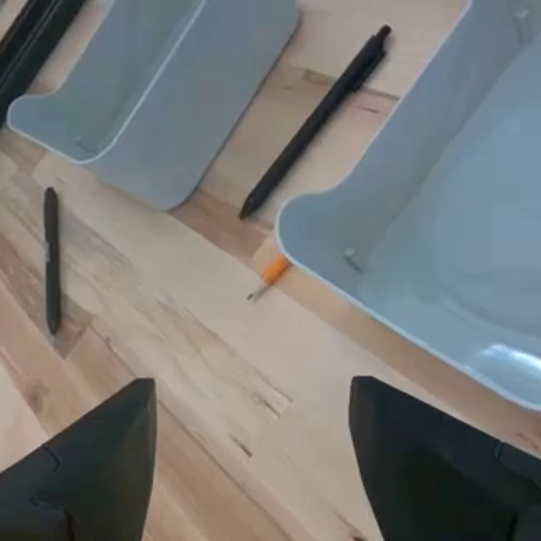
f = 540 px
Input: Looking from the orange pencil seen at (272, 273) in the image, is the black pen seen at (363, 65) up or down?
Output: up
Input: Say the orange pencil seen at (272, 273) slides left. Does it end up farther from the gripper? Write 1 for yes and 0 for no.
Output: 0
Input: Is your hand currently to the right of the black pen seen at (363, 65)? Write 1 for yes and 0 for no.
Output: 0
